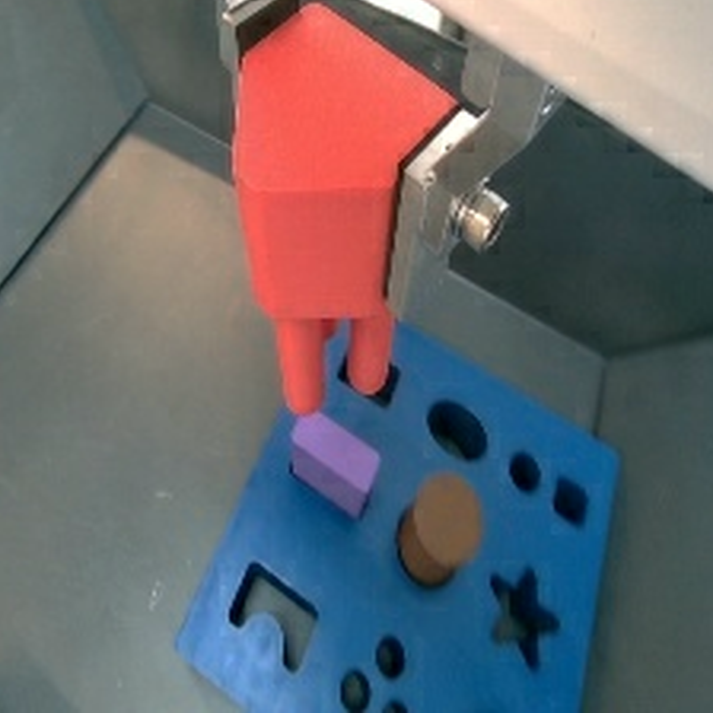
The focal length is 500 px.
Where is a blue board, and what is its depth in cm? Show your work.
Location: (514, 628)
Edges: (248, 482), (586, 638)
Size in pixels = √((586 - 248)² + (638 - 482)²) = 372 px
Actual size ≈ 23.0 cm
Distance = focal length · actual size / size in pixels = 500 · 23.0 / 372 = 30.9 cm
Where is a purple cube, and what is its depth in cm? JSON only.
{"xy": [326, 456], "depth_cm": 30.1}
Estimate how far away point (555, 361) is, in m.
0.44
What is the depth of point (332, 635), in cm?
30.8
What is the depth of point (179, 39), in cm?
49.0
